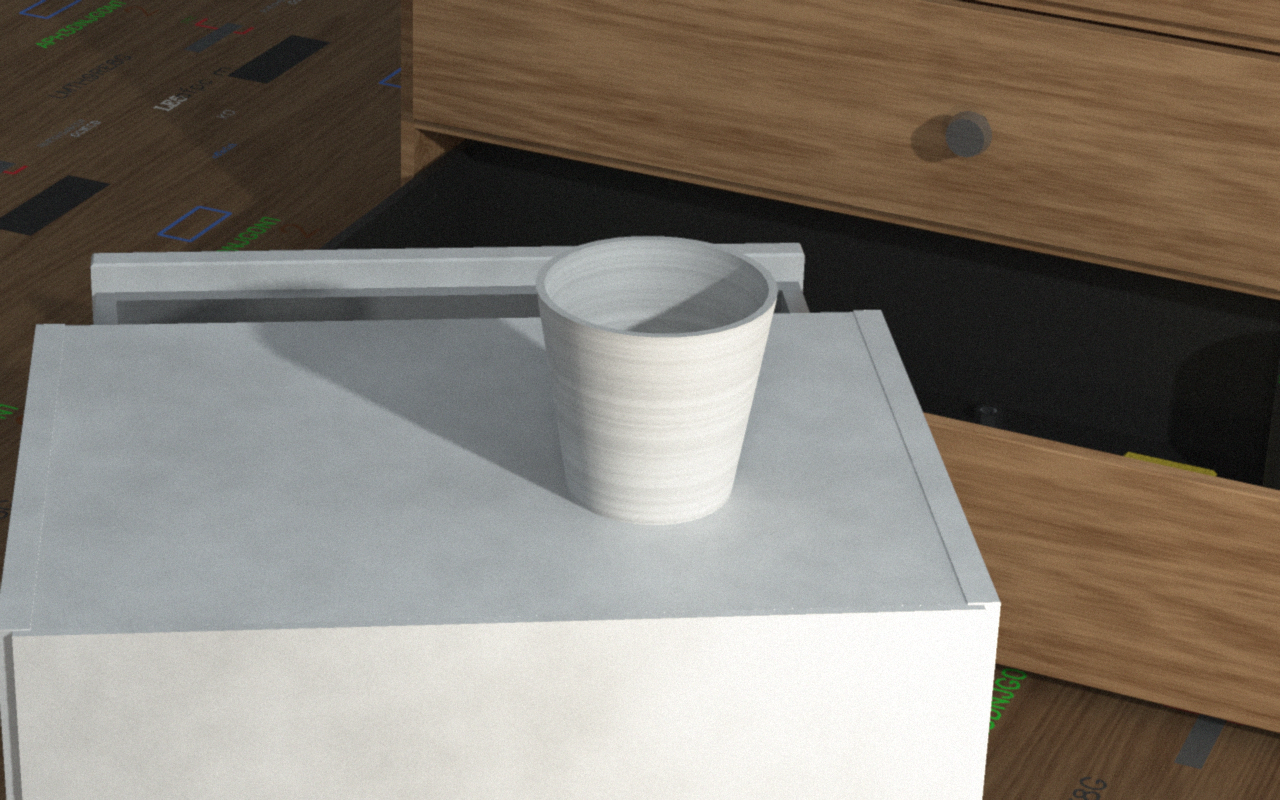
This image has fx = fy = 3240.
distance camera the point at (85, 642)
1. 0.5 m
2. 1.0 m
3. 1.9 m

2

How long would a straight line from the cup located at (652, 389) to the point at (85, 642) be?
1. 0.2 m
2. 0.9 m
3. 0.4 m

1

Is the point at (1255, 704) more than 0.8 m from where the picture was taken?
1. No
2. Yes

2

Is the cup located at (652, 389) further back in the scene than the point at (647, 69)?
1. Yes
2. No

2

